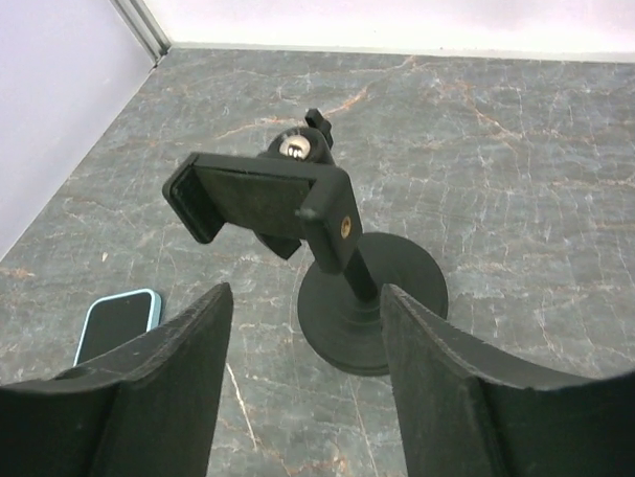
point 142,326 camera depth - 0.350 m
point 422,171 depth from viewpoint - 0.364 m
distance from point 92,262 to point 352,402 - 0.312 m
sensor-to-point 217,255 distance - 0.382 m
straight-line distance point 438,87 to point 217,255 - 0.274 m
